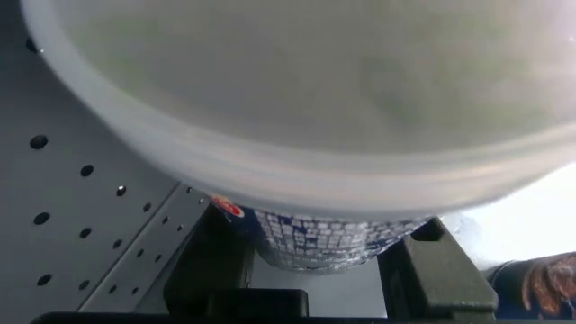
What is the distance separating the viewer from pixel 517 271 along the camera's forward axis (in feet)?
0.65
